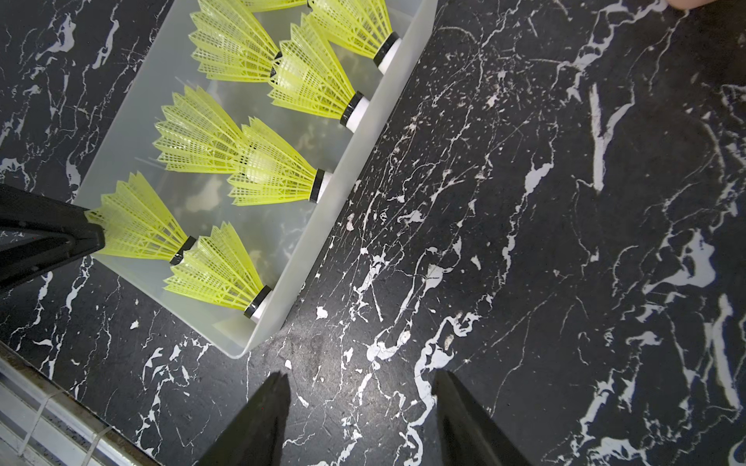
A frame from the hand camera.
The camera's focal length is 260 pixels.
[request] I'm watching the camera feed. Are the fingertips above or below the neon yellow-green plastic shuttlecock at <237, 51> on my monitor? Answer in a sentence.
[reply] The fingertips appear below the neon yellow-green plastic shuttlecock at <237, 51> in the camera image.
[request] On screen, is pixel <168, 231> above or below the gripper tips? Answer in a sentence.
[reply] In the photo, pixel <168, 231> is above the gripper tips.
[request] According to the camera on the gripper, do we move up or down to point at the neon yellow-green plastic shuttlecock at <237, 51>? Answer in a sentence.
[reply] It's up.
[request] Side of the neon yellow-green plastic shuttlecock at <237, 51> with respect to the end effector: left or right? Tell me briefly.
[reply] Hmm, left.
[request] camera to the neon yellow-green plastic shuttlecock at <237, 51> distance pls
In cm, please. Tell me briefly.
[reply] 19.9 cm.
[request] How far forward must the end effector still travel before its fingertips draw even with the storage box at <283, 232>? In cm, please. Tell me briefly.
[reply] Roughly 14.5 cm ahead of the tips.
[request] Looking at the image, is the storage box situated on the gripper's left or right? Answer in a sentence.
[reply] Pretty sure it's left.
